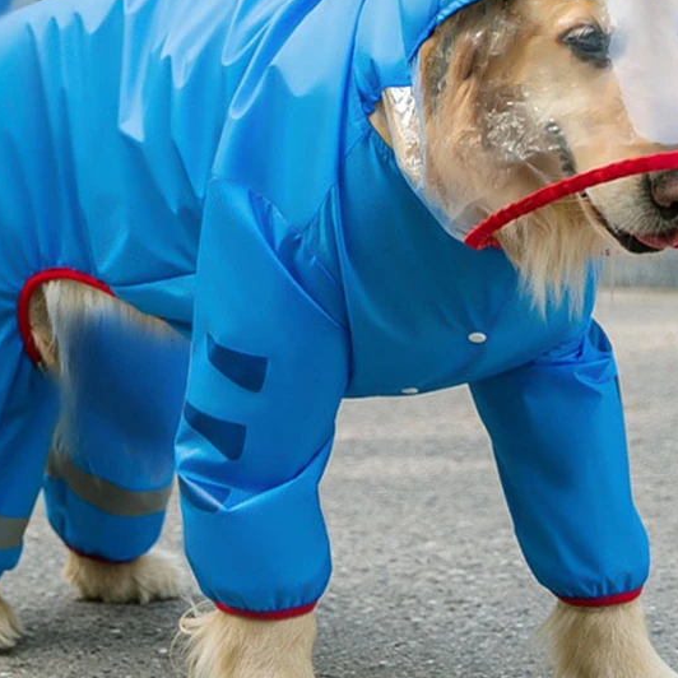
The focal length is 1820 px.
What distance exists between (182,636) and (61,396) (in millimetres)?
502

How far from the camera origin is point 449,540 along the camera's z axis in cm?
383

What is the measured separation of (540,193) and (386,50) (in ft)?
1.08

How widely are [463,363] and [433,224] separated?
0.22 m

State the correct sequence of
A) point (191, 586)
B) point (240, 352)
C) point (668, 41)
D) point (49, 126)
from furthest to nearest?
point (191, 586), point (49, 126), point (240, 352), point (668, 41)

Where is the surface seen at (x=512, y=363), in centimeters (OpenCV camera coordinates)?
(24, 3, 254)

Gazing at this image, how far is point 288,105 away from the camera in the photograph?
246 cm

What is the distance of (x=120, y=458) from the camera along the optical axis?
132 inches

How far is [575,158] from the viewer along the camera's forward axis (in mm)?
2079

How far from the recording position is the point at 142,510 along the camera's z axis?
344 cm

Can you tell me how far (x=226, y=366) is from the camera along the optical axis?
2458 millimetres

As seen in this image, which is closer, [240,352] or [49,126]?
[240,352]

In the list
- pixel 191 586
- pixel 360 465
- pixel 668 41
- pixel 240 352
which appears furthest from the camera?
pixel 360 465

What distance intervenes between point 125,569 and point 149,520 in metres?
0.12

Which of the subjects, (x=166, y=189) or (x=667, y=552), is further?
(x=667, y=552)

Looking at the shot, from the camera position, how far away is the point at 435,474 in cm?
440

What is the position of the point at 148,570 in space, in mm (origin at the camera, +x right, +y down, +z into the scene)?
(-367, 445, 3518)

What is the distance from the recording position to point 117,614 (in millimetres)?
3443

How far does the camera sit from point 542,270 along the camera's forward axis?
2.29 metres

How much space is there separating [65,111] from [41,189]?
13 cm

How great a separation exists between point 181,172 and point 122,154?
5.5 inches

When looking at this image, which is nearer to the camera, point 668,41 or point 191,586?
point 668,41

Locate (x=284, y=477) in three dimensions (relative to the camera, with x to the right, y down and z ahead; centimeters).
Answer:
(-7, 19, 247)
